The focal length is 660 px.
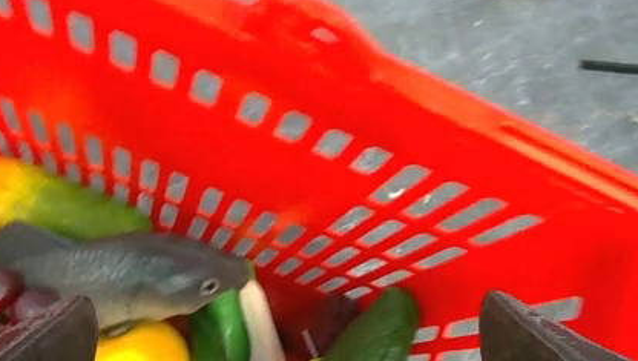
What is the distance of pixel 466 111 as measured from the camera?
8.24 inches

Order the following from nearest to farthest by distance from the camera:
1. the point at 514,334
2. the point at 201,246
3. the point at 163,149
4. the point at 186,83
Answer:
1. the point at 514,334
2. the point at 186,83
3. the point at 163,149
4. the point at 201,246

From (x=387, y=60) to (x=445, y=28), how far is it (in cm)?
31.8

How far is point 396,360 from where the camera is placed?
31.7 cm

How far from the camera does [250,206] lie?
0.323 metres

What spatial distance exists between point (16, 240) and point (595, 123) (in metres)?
0.417

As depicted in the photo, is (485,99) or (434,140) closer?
(434,140)

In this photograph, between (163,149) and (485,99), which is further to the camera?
(485,99)

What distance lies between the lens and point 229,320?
14.50 inches

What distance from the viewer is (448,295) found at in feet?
1.032

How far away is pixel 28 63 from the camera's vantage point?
10.34 inches

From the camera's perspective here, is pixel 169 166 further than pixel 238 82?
Yes

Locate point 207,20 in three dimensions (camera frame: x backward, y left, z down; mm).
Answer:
(-203, 34, -48)

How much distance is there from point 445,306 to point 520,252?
6.5cm

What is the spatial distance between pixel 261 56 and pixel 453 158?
0.237 feet

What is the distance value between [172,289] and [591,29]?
398 mm

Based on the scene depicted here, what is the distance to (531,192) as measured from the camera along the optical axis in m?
0.228

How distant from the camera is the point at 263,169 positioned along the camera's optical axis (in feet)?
0.917

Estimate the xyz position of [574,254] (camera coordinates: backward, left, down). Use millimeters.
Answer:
(-242, -92, 27)

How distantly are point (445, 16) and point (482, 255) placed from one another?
277mm

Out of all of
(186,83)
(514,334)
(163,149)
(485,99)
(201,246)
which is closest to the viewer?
(514,334)

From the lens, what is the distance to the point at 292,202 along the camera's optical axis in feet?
0.985

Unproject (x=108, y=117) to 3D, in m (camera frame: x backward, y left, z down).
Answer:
(-0.283, 0.091, -0.027)
